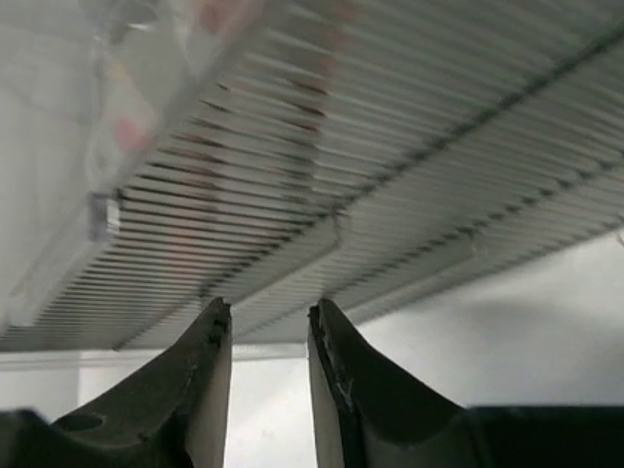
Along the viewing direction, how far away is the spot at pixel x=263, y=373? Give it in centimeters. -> 34.0cm
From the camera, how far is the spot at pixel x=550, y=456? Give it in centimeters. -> 3.4cm
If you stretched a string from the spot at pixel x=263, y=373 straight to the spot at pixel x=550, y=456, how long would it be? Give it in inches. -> 12.5in
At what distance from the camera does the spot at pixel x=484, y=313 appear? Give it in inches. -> 8.9in
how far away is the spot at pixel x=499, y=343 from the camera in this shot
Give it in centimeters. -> 22.1cm
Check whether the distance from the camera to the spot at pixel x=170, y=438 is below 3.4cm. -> nope
